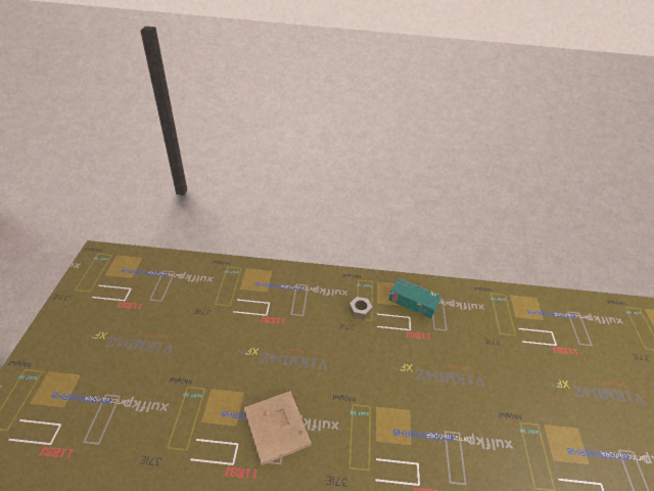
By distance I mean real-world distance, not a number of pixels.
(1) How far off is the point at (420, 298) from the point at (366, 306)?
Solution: 0.089 meters
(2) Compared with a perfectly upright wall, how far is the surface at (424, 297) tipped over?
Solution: 90°
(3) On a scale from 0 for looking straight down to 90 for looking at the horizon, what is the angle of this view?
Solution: 46°
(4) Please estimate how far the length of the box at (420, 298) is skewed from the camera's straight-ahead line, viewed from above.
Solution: 65°
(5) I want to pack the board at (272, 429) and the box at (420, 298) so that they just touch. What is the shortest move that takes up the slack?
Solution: 0.232 meters
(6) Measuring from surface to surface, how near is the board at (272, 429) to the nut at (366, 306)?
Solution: 0.163 meters
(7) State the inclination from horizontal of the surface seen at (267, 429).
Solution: 0°
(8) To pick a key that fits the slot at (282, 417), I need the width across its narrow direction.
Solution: 0.012 meters
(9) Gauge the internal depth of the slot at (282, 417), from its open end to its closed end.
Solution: 0.004 meters
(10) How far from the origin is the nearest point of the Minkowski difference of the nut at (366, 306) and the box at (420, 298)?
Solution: 0.039 meters
